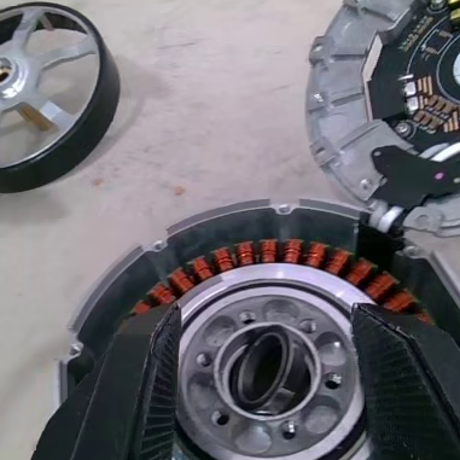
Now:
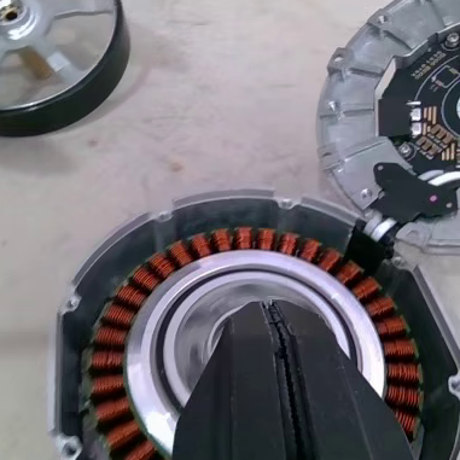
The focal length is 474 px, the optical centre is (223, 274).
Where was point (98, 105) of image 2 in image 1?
[96, 144]
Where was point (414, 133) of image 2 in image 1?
[411, 109]
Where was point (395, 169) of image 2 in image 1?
[393, 152]
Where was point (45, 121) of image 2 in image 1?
[46, 170]
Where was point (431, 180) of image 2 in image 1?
[434, 156]
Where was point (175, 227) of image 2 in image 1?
[174, 254]
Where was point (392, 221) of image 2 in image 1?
[399, 208]
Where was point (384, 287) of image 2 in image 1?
[402, 281]
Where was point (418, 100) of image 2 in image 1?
[410, 73]
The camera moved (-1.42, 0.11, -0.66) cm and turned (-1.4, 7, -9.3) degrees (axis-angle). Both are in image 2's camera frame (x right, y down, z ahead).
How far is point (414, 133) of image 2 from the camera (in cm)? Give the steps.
In image 1: (411, 109)
Lens distortion: small
With the camera's turn undone = (411, 109) rotated by (1.4, -7, 9.3) degrees = (372, 130)
Disparity in x = 372 − 414 = -42 px
Pixels from centre = 372 − 223 = 149 px
Depth = (focal length × move right − pixels from centre × move ahead) / disparity = (474 × (-1.42) − 149 × (-0.66)) / (-42) = (-673.08 − (-98.34)) / (-42) = -574.74 / (-42) = 13.7 cm
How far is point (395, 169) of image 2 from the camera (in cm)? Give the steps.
In image 1: (393, 152)
Lens distortion: small
With the camera's turn undone = (393, 152) rotated by (1.4, -7, 9.3) degrees = (349, 168)
Disparity in x = 349 − 395 = -46 px
Pixels from centre = 349 − 223 = 126 px
Depth = (focal length × move right − pixels from centre × move ahead) / disparity = (474 × (-1.42) − 126 × (-0.66)) / (-46) = (-673.08 − (-83.16)) / (-46) = -589.92 / (-46) = 12.8 cm
